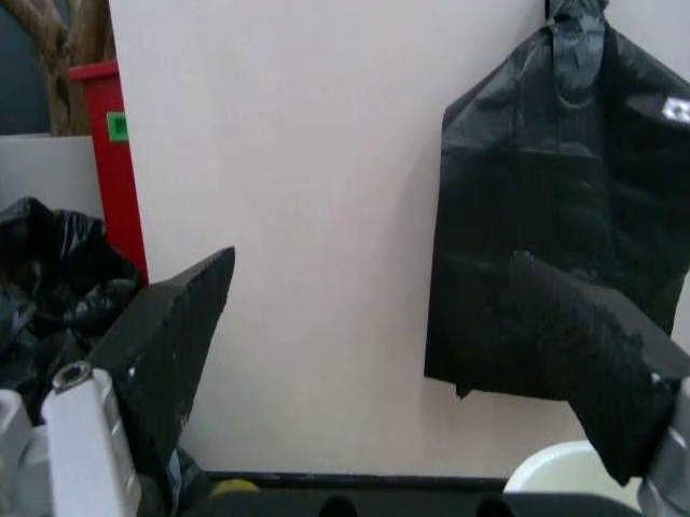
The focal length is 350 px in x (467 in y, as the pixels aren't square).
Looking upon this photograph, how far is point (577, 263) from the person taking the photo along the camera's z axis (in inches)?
16.82

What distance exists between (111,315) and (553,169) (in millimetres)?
699

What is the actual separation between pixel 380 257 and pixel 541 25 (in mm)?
301

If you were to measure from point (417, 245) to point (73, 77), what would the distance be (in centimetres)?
62.6

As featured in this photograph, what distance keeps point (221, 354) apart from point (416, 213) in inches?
13.39

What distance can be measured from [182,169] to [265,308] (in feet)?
0.64

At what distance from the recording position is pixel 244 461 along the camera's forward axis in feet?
1.89

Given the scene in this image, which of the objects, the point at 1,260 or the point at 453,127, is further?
the point at 1,260

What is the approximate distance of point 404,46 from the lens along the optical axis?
0.45 m

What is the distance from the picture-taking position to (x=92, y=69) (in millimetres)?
589

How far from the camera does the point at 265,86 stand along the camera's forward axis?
1.545 feet

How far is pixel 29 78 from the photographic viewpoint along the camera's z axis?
82.4 cm

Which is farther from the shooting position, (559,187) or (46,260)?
(46,260)

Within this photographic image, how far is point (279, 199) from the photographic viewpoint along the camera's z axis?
49.8 centimetres

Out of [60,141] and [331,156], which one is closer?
[331,156]

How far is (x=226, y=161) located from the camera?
493 millimetres

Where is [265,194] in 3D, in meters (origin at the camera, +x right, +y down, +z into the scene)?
(-0.113, -0.073, 0.498)

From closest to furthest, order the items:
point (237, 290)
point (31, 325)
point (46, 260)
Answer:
point (31, 325), point (237, 290), point (46, 260)

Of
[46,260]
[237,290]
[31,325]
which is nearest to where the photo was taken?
[31,325]

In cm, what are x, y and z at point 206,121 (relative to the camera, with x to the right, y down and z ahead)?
(-19.5, -14.9, 48.6)

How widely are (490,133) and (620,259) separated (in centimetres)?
19.8

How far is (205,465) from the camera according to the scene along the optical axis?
583mm

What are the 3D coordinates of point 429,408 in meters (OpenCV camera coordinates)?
(0.130, 0.169, 0.537)
